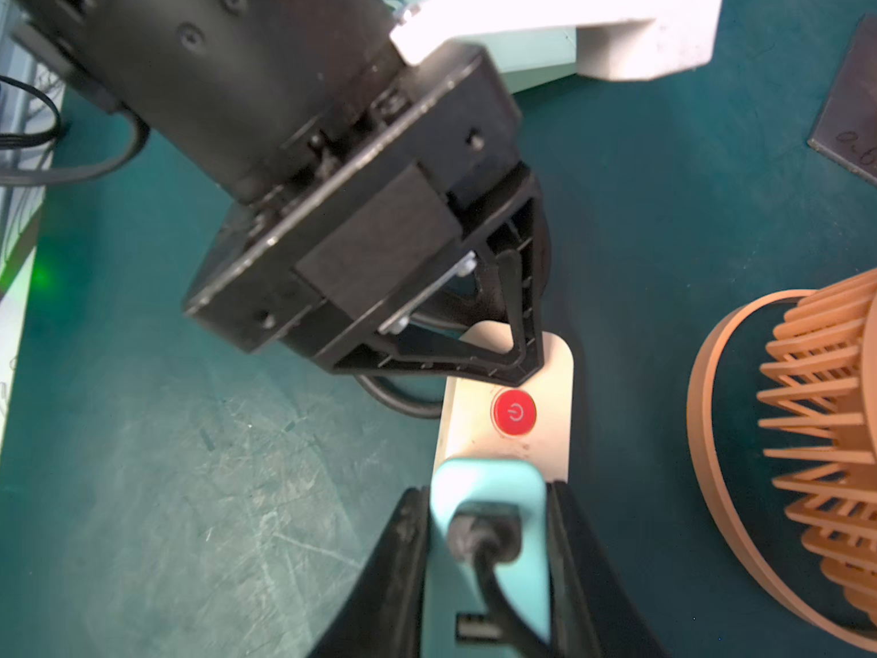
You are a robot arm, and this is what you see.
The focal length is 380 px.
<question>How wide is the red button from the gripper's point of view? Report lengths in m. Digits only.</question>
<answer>0.017</answer>
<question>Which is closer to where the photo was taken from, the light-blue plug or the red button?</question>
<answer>light-blue plug</answer>
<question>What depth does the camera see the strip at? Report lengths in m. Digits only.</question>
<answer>0.144</answer>
